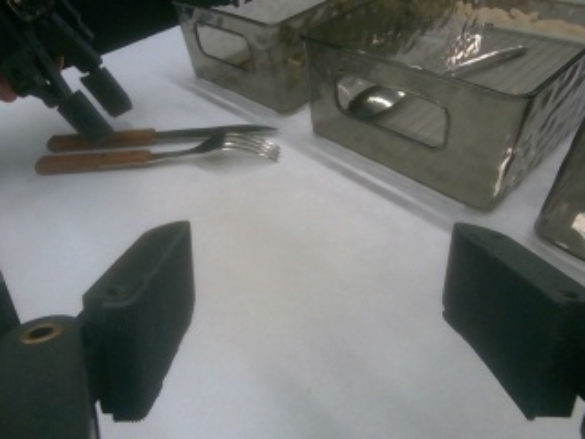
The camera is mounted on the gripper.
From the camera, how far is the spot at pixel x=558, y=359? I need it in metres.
0.069 metres
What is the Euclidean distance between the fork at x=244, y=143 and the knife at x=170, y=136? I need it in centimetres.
7.4 centimetres
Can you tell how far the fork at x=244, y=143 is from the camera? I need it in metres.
0.301 metres
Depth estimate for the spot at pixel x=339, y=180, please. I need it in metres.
0.276 metres
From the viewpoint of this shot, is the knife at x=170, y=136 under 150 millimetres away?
no
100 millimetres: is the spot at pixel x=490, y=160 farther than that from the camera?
yes
